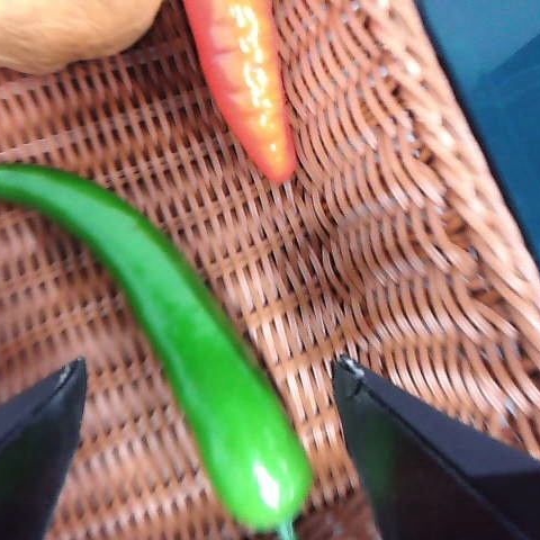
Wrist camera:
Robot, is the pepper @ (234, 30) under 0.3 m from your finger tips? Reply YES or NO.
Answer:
YES
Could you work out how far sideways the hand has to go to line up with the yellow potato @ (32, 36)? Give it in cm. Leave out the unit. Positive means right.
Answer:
-5.8
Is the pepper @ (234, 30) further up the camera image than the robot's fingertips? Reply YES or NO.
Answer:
YES
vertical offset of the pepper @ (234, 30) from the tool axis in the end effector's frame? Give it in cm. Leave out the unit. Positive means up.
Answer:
8.7
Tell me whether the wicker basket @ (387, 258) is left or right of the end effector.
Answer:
right
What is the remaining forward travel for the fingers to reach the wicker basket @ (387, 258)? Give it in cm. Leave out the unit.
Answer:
4.8
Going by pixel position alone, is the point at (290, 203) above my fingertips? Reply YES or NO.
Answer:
YES
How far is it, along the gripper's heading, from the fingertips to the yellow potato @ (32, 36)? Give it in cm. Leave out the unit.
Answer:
6.6
